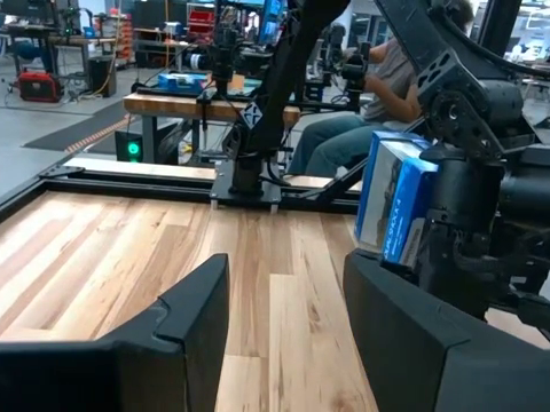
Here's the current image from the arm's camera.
Say whether the point at [342, 223] sits closer to the lens than the point at [289, 37] does. Answer yes or no.
Answer:
No.
What's the distance to the point at [442, 269] from the camera position (cm)? Reply in plain English.
Answer:
Looks like 32.9 centimetres.
What's the camera depth reading for the point at [189, 351] (cm)? Reply in plain English.
Answer:
Roughly 6.5 centimetres from the viewpoint.
ok so the point at [165, 86] and the point at [166, 205], which one is further away from the camera in this shot
Reply in plain English.
Answer:
The point at [165, 86] is the farther one.
